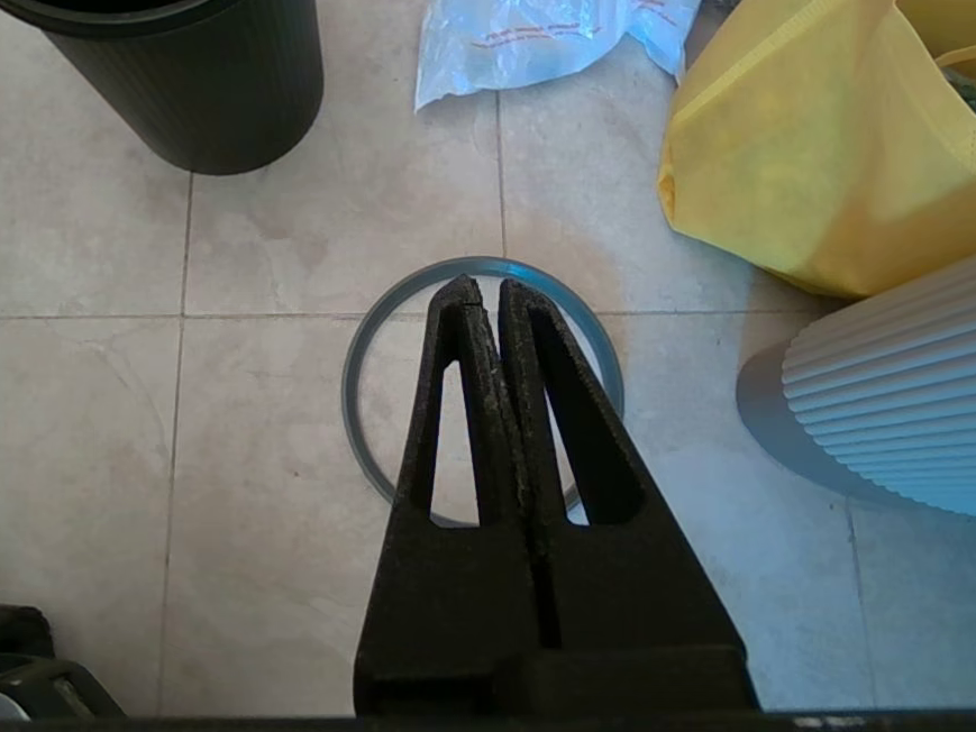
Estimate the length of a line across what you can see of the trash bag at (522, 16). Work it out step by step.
Actual span ≈ 25.5 cm
Endpoints: (426, 16), (694, 16)
Span in the image = 694 - 426 = 268 px
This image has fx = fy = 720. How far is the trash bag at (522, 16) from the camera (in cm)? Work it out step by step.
Depth = focal length × actual span / span in the image = 720 × 25.5 / 268 = 68.5 cm
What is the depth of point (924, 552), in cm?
64.9
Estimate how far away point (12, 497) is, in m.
0.633
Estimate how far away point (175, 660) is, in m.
0.609
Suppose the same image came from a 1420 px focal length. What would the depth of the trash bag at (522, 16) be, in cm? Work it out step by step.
Depth = focal length × actual span / span in the image = 1420 × 25.5 / 268 = 135.1 cm
